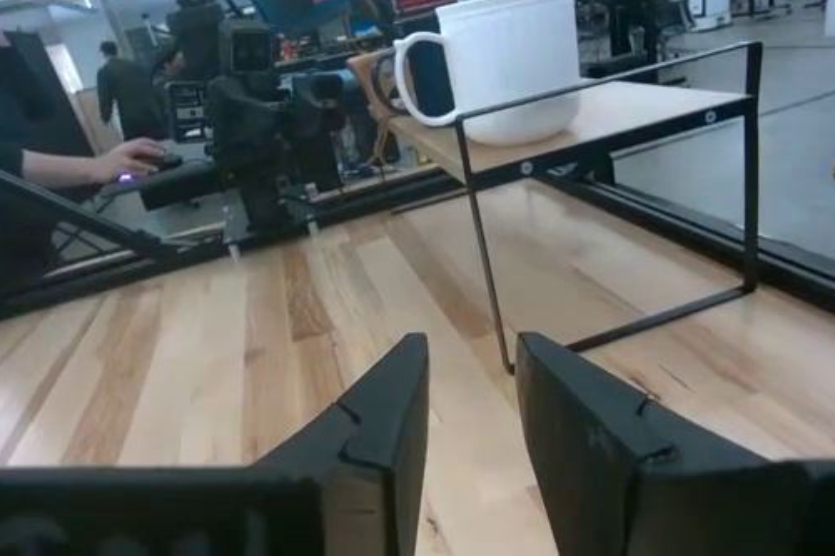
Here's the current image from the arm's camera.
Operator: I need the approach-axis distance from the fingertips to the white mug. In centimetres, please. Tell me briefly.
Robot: 24.9 centimetres more.
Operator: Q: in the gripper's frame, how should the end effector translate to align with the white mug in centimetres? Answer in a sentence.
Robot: The move is 4.2 centimetres to the right and 6.8 centimetres up.
